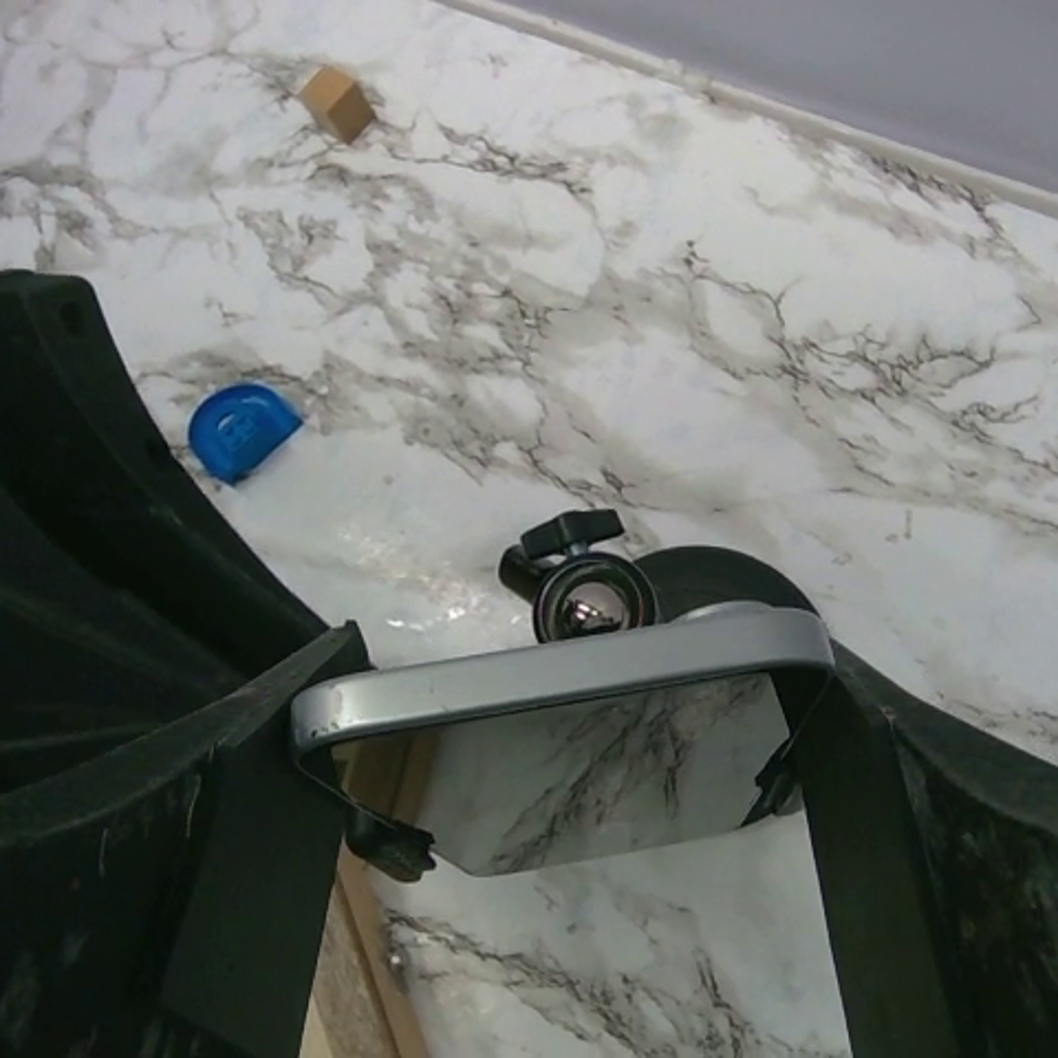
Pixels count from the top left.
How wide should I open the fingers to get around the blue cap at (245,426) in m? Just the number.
0.048
